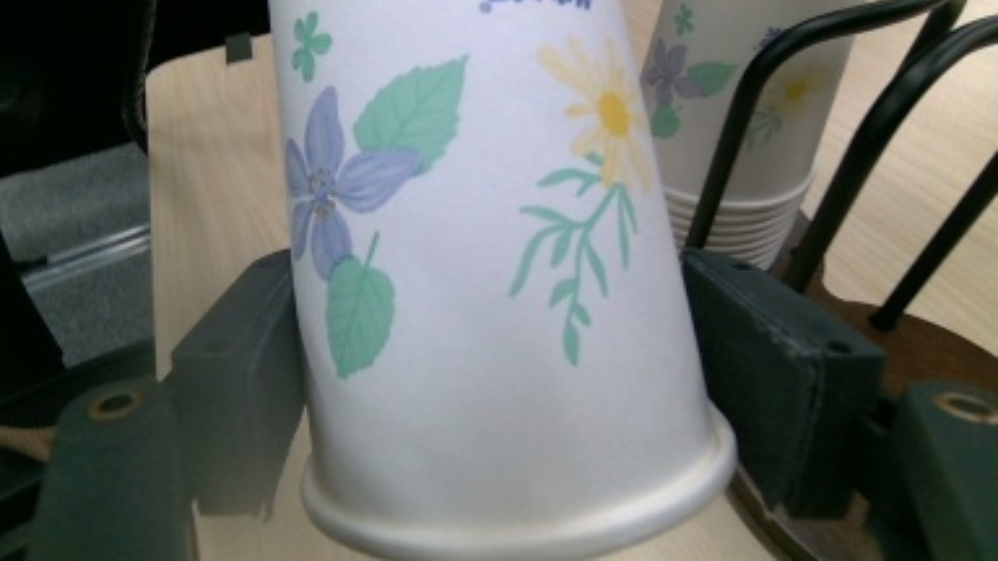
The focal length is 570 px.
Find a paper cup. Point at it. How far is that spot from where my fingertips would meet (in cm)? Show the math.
Where the fingertips would meet: pixel (490, 281), depth ≈ 11.2 cm
Paper cup: pixel (526, 440), depth ≈ 5.4 cm
Ahead = object depth - fingertip depth = 5.4 - 11.2 = -5.8 cm
Right of the fingertips ≈ -0.1 cm
Down from the fingertips ≈ 1.2 cm
Straight-line distance = √(ahead² + right² + down²) = √((-5.8)² + (-0.1)² + 1.2²) = 5.9 cm
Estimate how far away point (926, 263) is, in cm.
18.4
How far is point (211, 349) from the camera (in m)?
0.061
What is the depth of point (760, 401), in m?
0.066
